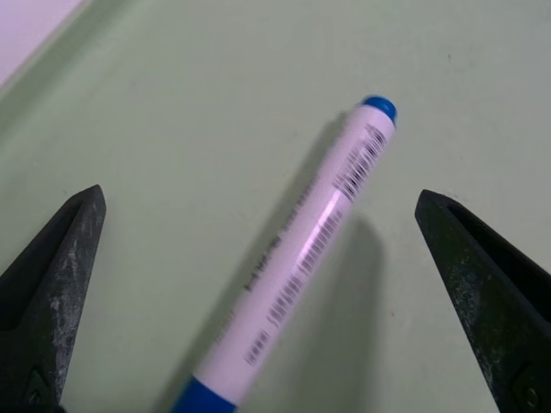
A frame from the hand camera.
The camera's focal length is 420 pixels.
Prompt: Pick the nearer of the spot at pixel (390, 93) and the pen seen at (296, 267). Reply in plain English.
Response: Looks like the pen seen at (296, 267).

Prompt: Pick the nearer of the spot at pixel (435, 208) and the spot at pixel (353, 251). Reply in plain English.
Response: Looks like the spot at pixel (435, 208).

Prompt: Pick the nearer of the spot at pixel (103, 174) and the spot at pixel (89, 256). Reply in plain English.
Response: Looks like the spot at pixel (89, 256).

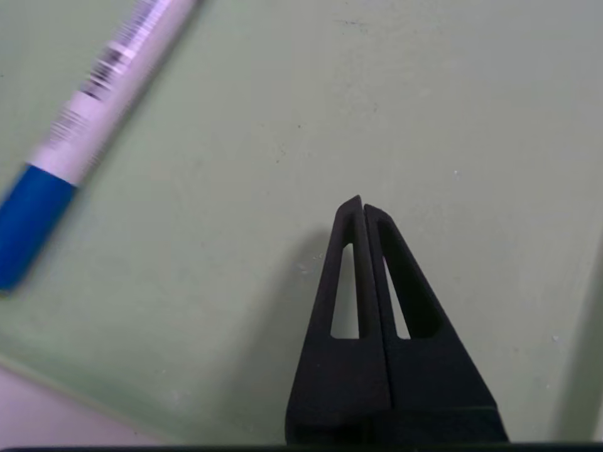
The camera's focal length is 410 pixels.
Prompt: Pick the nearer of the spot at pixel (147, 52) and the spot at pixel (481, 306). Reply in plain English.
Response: Looks like the spot at pixel (481, 306).

